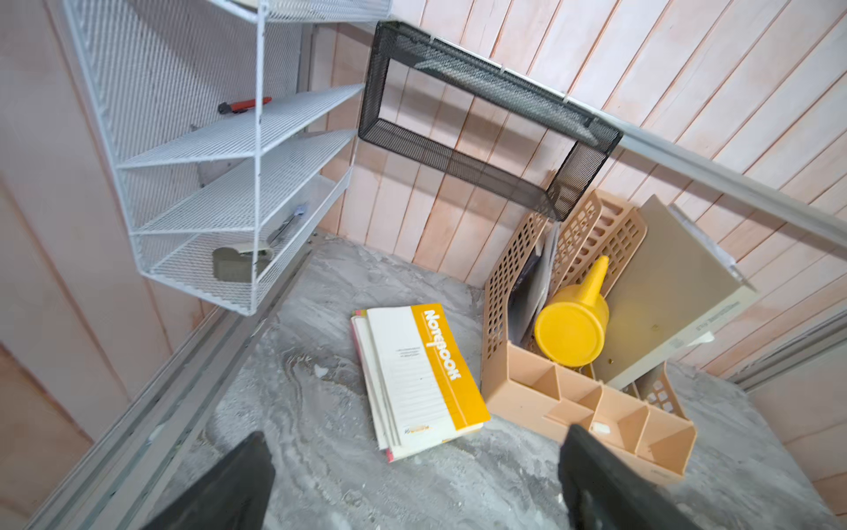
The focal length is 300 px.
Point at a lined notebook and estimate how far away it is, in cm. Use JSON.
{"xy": [428, 405], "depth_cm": 40.3}
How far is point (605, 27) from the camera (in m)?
0.42
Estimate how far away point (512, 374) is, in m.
0.48
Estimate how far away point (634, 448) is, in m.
0.46
